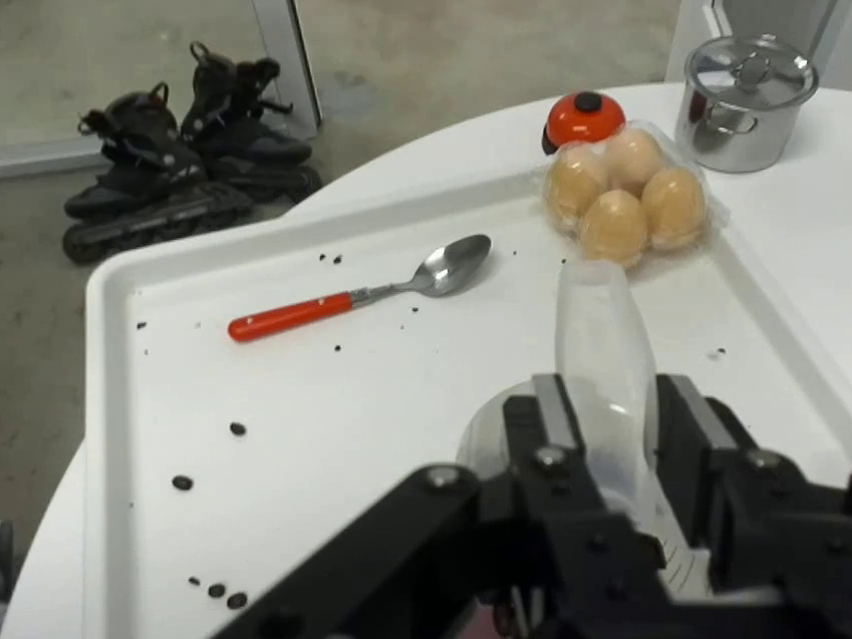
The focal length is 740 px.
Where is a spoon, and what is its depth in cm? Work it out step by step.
Position in the image: (291, 316)
Edge pixels: (241, 343), (488, 254)
Apparent span = √((488 − 241)² + (343 − 254)²) = 263 px
Real span ≈ 18.0 cm
Depth = focal length × real span / apparent span = 740 × 18.0 / 263 = 50.6 cm
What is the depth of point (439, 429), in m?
0.45
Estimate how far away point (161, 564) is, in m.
0.41
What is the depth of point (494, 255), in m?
0.54
